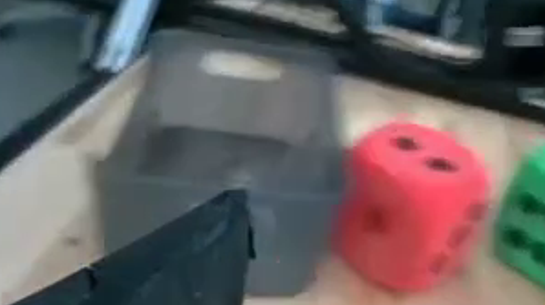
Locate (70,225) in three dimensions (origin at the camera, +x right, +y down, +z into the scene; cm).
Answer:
(-11.9, 4.4, 39.6)

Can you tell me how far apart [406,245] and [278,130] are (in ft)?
0.59

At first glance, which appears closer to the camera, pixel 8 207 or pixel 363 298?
pixel 363 298

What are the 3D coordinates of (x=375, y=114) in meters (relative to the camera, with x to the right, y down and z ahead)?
(0.101, -0.037, 0.570)

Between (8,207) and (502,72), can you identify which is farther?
(8,207)

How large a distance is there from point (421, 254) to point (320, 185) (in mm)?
77

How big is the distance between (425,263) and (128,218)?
16.9 cm

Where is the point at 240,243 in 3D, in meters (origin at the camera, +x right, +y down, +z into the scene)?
(-0.005, 0.015, 0.103)

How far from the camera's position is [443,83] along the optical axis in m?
0.61

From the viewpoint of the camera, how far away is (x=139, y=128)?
1.439 feet

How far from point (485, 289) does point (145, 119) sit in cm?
26.8

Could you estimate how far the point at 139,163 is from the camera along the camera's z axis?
426mm

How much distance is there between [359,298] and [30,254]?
0.620 ft

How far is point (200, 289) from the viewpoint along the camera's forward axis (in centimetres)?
8.7

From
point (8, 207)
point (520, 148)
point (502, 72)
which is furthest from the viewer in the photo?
point (520, 148)

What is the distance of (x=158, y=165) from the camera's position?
1.462 ft

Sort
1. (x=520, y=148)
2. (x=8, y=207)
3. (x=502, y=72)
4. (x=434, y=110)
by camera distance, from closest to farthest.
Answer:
(x=502, y=72), (x=8, y=207), (x=520, y=148), (x=434, y=110)

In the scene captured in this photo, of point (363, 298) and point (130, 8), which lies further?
point (130, 8)

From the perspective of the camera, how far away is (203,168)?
1.501 ft

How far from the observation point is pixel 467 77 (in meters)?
0.62

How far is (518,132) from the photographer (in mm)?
582

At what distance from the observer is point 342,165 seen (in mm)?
356

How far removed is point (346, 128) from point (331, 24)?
193mm
